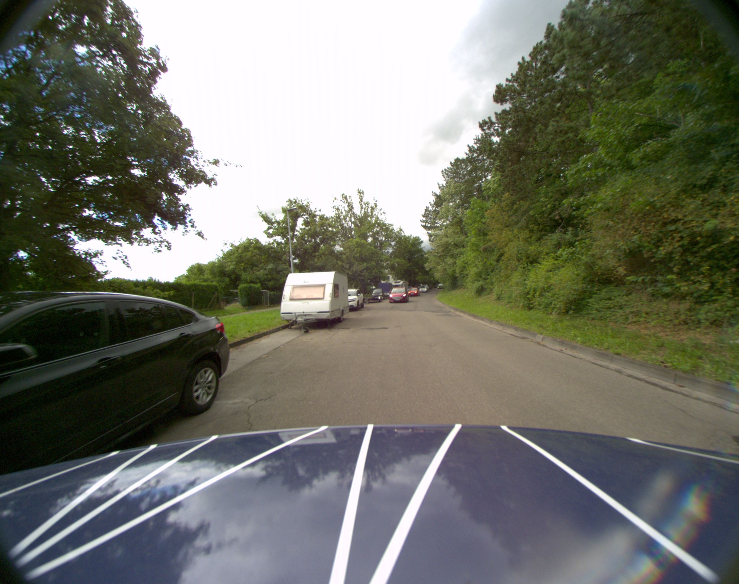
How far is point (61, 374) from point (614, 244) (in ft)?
29.7

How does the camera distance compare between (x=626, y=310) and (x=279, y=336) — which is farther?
(x=279, y=336)

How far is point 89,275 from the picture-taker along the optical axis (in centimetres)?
657

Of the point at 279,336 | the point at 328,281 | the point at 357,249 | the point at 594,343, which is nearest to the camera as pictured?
the point at 594,343

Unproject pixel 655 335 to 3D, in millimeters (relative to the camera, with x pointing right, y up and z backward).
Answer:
(5725, -819, -5217)

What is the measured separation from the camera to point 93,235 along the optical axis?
14.4 feet

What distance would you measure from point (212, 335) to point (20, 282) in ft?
18.3

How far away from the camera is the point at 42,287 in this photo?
5548mm

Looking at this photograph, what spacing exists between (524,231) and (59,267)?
17504 mm

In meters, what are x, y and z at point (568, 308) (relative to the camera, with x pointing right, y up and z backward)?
(5.91, -0.40, -7.77)

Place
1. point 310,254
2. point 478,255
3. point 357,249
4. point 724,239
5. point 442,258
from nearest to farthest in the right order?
point 724,239 < point 310,254 < point 478,255 < point 442,258 < point 357,249

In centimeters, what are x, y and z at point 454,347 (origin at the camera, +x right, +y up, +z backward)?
(243, -153, -760)

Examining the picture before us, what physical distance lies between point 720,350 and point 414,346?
5761 mm

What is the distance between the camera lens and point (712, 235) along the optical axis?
413 cm

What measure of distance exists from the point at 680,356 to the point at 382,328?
8.75 meters

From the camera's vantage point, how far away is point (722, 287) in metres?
4.59

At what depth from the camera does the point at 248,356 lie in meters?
7.04

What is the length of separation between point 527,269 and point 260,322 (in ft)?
38.7

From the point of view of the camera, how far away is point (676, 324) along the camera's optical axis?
512 cm

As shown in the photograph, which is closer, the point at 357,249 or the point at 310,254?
the point at 310,254

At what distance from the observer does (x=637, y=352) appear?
16.8 feet

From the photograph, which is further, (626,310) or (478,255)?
(478,255)

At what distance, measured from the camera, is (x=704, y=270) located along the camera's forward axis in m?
4.74
